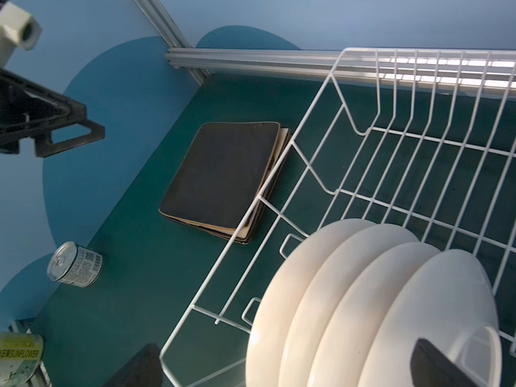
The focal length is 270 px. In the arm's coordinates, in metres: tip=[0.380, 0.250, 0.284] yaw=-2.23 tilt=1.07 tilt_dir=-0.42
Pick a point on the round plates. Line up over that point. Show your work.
Round plates: at (351, 313)
Where the gripper would land: (334, 364)
Offset right in the picture: about 0.015 m
Offset up in the picture: about 0.027 m
Picture right, in the arm's axes = (cos(yaw), sin(yaw)) = (cos(-2.23), sin(-2.23)) = (-0.612, -0.790)
Picture up, in the arm's axes = (-sin(yaw), cos(yaw)) = (0.790, -0.612)
Move = offset right * picture right + offset up * picture up = 0.015 * (-0.612, -0.790) + 0.027 * (0.790, -0.612) = (0.012, -0.028) m
New position = tip + move = (0.380, 0.250) + (0.012, -0.028) = (0.392, 0.222) m
Length of the move = sqrt(0.012^2 + (-0.028)^2) = 0.030 m
Already lined up (within 0.02 m)? 0.030 >= 0.02, so no
